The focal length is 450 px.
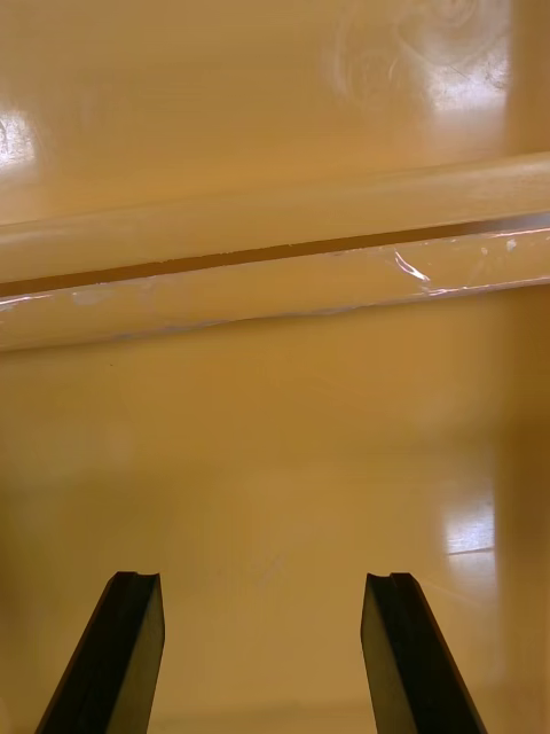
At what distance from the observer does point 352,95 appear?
169mm

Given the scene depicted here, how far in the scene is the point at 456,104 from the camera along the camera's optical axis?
6.68 inches

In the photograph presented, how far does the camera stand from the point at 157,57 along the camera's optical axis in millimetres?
165

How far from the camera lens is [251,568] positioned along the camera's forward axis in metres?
0.23

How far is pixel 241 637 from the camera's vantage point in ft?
0.79

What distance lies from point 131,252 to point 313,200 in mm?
51

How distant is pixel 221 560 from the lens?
22.6 cm

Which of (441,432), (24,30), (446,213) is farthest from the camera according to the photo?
(441,432)

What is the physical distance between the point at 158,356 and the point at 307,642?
172mm

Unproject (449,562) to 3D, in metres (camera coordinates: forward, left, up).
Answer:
(0.226, -0.093, -0.099)

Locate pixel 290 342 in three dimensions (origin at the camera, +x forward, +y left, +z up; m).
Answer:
(0.195, -0.011, 0.010)

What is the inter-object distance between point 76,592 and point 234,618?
0.08 metres

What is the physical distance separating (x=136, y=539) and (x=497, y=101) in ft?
0.81

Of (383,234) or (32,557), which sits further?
(32,557)

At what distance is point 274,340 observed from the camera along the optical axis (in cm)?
19.5

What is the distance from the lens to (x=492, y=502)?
0.712 feet

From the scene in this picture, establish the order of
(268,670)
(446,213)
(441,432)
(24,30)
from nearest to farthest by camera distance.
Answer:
(446,213)
(24,30)
(441,432)
(268,670)

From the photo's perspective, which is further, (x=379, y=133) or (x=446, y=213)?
(x=379, y=133)

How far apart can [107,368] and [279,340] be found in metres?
0.08

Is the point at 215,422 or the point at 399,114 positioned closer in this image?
the point at 399,114

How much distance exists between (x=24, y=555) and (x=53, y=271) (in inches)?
6.70

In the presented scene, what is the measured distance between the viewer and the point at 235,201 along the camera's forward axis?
122 mm

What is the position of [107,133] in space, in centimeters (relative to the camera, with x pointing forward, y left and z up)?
(17.2, 6.1, 9.0)
